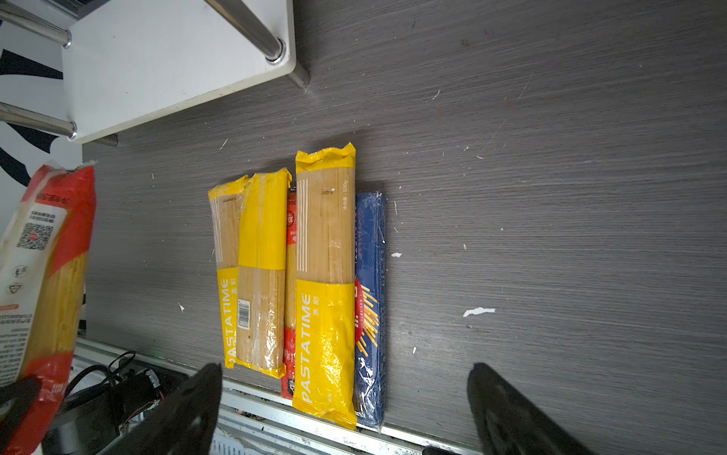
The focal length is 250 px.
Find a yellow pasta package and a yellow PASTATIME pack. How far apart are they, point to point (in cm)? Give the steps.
Yellow pasta package: pixel (324, 169), depth ≈ 30.9 cm
Yellow PASTATIME pack: pixel (324, 302), depth ≈ 30.2 cm
Difference across the image ≈ 14.8 cm
Depth difference = 30.9 − 30.2 = 0.7 cm
Straight-line distance = √(difference across the image² + depth difference²) = √(14.8² + 0.7²) = 14.8 cm
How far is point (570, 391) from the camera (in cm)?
26.8
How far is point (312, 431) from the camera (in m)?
0.380
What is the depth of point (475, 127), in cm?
29.8
